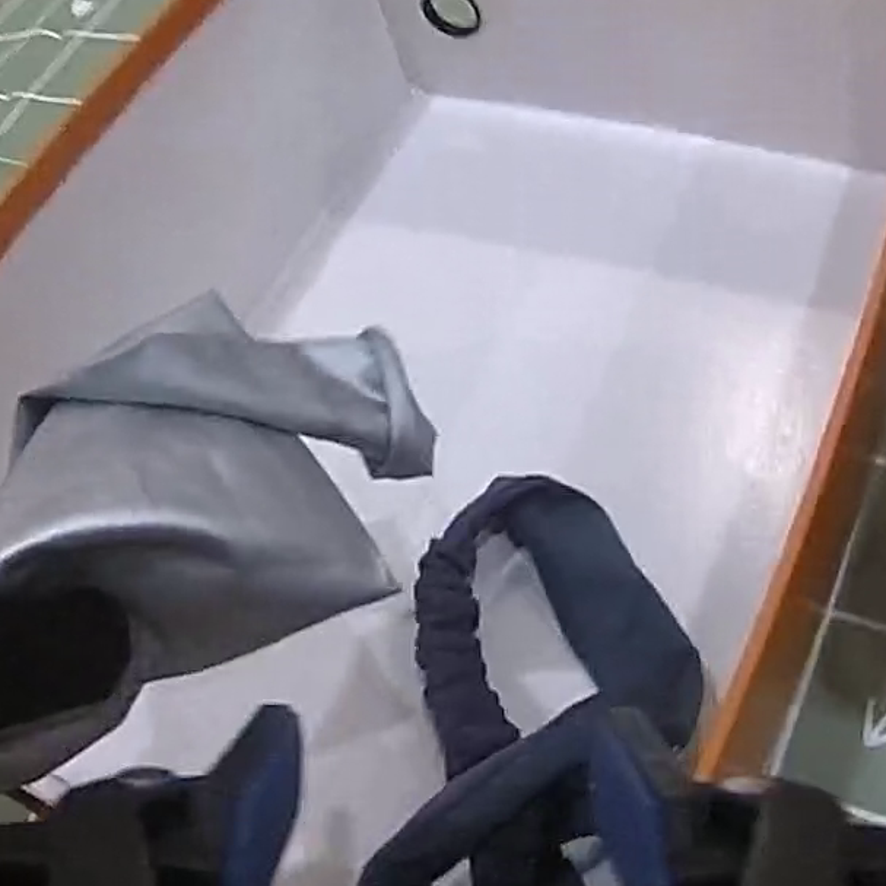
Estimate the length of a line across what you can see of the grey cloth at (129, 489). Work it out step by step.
Physical span ≈ 5.6 cm
Opposite edges: (70, 375), (219, 662)
Span in pixels = √((219 - 70)² + (662 - 375)²) = 323 px
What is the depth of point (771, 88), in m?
0.33
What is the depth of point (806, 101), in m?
0.33
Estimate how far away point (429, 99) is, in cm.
40.8
